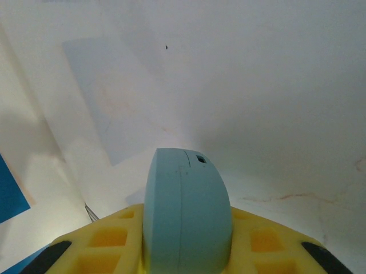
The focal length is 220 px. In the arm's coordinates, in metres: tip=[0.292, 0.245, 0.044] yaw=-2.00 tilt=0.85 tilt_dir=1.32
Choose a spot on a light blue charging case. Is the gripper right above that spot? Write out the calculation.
Light blue charging case: at (185, 223)
Spot straight below the gripper: (231, 181)
Gap right in the image ≈ 0.015 m (as if seen from straight overhead; perspective puts the point's pixel left of the landing spot)
Gap up in the image ≈ 0.023 m (as if seen from straight overhead; perspective puts the point's pixel below the landing spot)
Image right, in the arm's axes = (cos(yaw), sin(yaw)) = (cos(-2.00), sin(-2.00)) = (-0.416, -0.909)
Image up, in the arm's axes = (-sin(yaw), cos(yaw)) = (0.909, -0.416)
Move = gap right × image right + gap up × image up = 0.015 × (-0.416, -0.909) + 0.023 × (0.909, -0.416) = (0.015, -0.023) m
New position = tip + move = (0.292, 0.245) + (0.015, -0.023) = (0.307, 0.222) m
Distance to move = √(0.015² + (-0.023)²) = 0.027 m
Lined up (within 0.02 m)? 0.027 ≥ 0.02, so no
